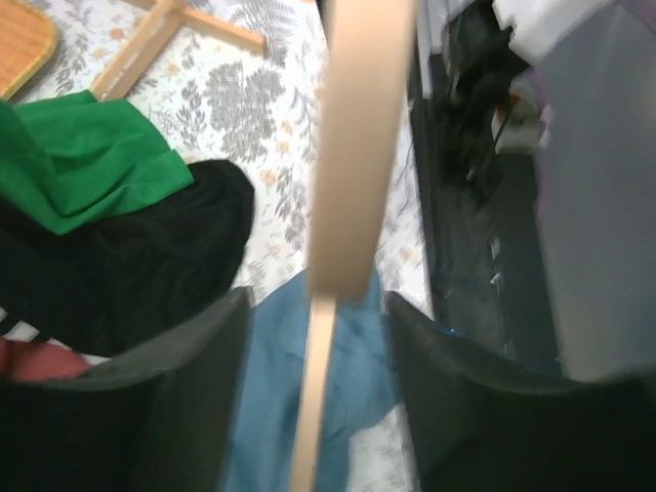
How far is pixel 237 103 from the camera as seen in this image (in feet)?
1.696

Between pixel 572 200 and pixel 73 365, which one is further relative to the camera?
pixel 572 200

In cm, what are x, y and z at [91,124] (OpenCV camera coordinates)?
(-26.0, -14.3, 45.4)

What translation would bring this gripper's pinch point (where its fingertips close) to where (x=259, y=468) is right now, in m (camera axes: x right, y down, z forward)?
(-0.054, 0.184, 0.218)

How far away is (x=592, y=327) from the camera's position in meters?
0.427

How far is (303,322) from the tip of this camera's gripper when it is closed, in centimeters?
24.8

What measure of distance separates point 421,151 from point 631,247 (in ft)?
0.863

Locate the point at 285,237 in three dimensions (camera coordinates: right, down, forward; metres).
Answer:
(-0.039, -0.014, 0.461)

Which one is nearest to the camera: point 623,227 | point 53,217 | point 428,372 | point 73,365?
point 428,372

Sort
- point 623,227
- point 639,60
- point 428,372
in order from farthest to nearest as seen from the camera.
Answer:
point 639,60, point 623,227, point 428,372

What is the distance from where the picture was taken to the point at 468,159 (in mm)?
481

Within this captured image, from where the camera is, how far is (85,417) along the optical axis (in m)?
0.053

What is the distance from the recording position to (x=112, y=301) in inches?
16.45

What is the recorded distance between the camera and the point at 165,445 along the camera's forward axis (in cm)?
8.0

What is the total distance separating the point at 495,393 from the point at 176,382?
0.206 feet

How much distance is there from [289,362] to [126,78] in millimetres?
414

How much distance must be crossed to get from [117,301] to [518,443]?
1.434 feet

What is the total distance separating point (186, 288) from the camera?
1.359ft

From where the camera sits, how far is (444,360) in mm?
89

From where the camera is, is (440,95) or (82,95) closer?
(82,95)

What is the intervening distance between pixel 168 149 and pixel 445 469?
1.598 feet

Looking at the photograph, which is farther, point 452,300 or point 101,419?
point 452,300

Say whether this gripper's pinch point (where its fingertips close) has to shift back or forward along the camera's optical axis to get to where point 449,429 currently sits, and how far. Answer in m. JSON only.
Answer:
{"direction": "back", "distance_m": 0.064}

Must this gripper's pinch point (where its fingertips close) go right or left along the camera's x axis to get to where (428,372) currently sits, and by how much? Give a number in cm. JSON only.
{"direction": "right", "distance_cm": 2.9}

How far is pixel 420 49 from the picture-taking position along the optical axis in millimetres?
542

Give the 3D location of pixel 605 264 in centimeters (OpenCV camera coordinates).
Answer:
(32.2, 1.7, 44.8)

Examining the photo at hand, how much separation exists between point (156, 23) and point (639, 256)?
2.152 feet
